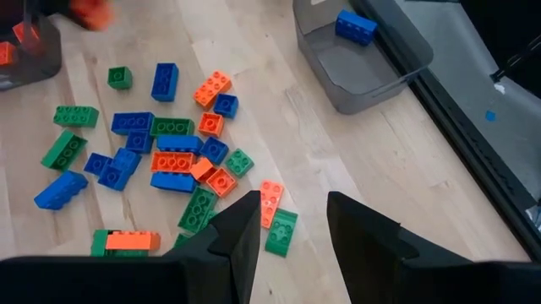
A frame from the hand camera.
If an object at the centre and the blue block near [166, 76] were listed from left to right, would the blue block near [166, 76] be listed after or before the centre object?
(1) after
(2) before
(2)
Which direction, left or right, in the image should the orange brick near [216, 84] be carried to place it onto the green block near [68, 146]?
(1) right
(2) left
(2)
Taking the top-left corner as the origin, which would have the maximum y pixel coordinate, the orange brick near [216, 84] or the green block near [68, 146]?
(1) the orange brick
(2) the green block
(2)
Reading the photo row by row from the top, which of the blue block near [166, 76] or the green block near [68, 146] would you reach first?
(1) the green block
(2) the blue block
(2)
To get rid of the green block near [68, 146] with a single half-width crop, which side should I cut away, left or right?
(1) right
(2) left
(2)
